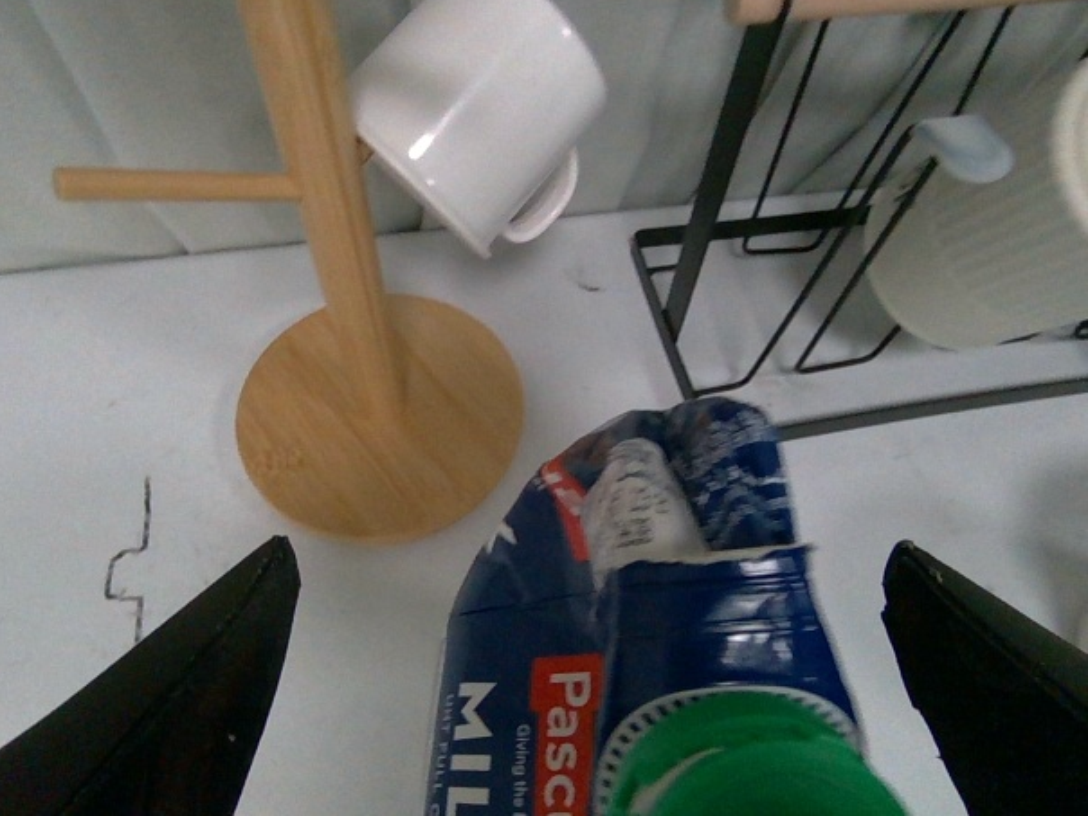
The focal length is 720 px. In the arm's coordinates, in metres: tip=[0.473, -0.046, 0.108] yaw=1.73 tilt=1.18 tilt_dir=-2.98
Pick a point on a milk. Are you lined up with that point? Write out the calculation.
Milk: pixel (656, 618)
Where the gripper would land if lowered vertically: (574, 546)
Error right in the image ≈ 0.005 m
Error up in the image ≈ -0.017 m
Image right, in the arm's axes = (cos(yaw), sin(yaw)) = (cos(1.73), sin(1.73)) = (-0.159, 0.987)
Image up, in the arm's axes = (-sin(yaw), cos(yaw)) = (-0.987, -0.159)
Move = error right × image right + error up × image up = 0.005 × (-0.159, 0.987) + (-0.017) × (-0.987, -0.159) = (0.016, 0.008) m
Target = tip + move = (0.473, -0.046) + (0.016, 0.008) = (0.489, -0.038) m
Length of the move = √(0.016² + 0.008²) = 0.018 m
Lined up (within 0.02 m)? 0.018 < 0.02, so yes
